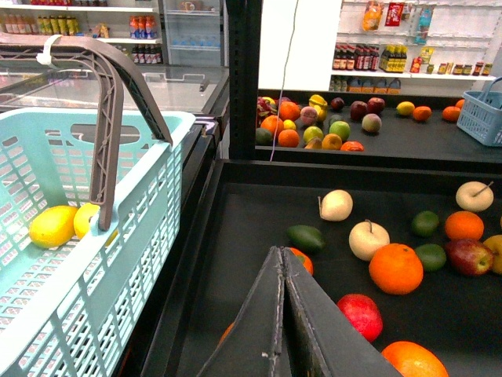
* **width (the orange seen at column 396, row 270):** 9.2 cm
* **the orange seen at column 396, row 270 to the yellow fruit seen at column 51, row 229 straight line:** 58.1 cm
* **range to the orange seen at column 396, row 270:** 57.2 cm
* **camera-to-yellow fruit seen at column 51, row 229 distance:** 45.7 cm
